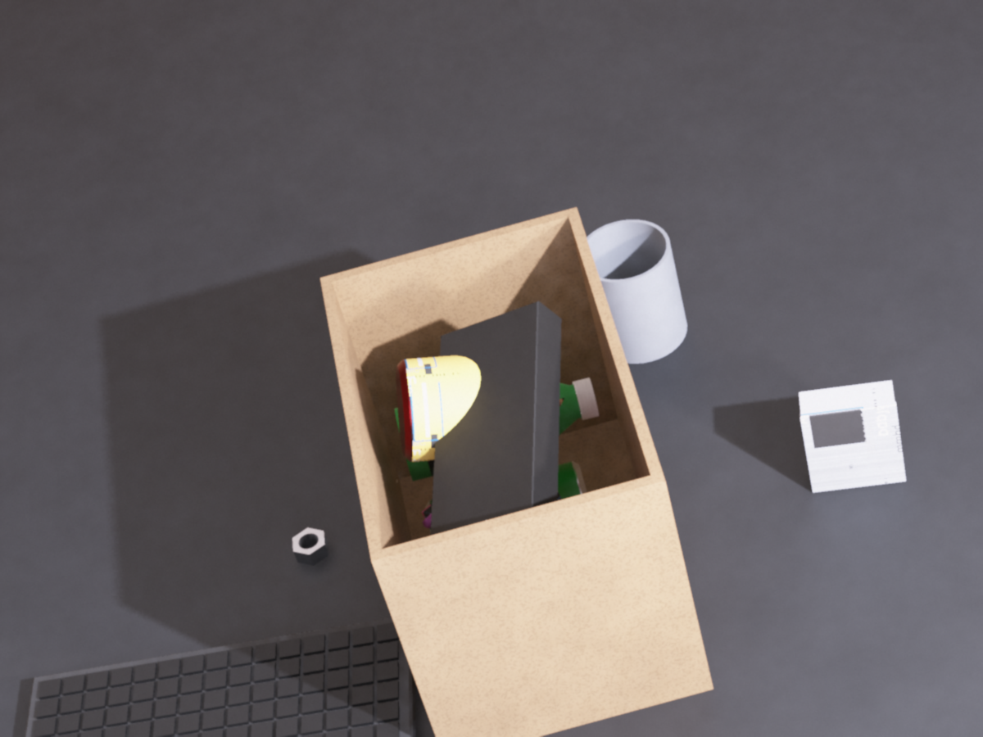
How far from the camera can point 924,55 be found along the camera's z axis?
7.075 feet

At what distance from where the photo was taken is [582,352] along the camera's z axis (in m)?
1.84

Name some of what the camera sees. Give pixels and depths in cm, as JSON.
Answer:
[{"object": "mug", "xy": [643, 296], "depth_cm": 188.9}]

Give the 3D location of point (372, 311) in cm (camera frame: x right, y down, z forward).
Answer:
(-9.1, -4.3, 177.5)

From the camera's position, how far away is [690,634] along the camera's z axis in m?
1.63

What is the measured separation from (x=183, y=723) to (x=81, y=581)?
20.7 centimetres

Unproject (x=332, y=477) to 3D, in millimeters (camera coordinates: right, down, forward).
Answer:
(-130, 90, 1917)

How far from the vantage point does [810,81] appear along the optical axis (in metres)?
2.16

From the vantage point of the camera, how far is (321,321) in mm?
2063

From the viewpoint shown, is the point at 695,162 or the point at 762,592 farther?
the point at 695,162

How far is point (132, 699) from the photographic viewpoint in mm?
1768

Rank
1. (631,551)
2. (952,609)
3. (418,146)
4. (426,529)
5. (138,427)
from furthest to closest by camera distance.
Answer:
(418,146) > (138,427) > (426,529) > (952,609) > (631,551)

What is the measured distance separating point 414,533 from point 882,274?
17.86 inches

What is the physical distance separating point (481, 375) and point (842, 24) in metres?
0.73

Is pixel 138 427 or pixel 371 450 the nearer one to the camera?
pixel 371 450

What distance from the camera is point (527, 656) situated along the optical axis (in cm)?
162.0

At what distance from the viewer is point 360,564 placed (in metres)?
1.84

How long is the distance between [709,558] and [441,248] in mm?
310
